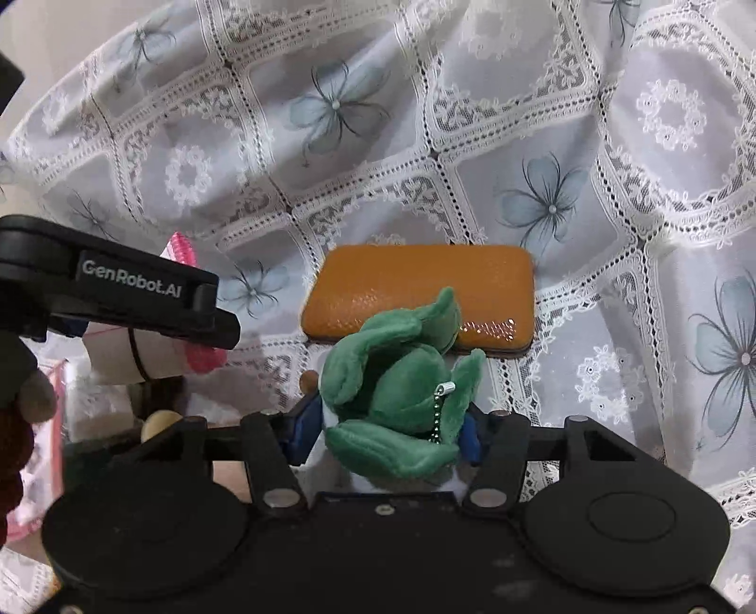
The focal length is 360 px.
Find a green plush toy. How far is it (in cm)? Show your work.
Position in the image: (382, 376)
Edge pixels: (339, 419), (482, 364)
Span in pixels = √((482 − 339)² + (419 − 364)²) = 153 px
True span ≈ 5.8 cm
Depth = focal length × true span ÷ span in pixels = 360 × 5.8 ÷ 153 = 13.6 cm
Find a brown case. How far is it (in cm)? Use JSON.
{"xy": [360, 282], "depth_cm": 24.2}
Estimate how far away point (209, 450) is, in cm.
8.4
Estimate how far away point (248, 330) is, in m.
0.26
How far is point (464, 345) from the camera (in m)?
0.20
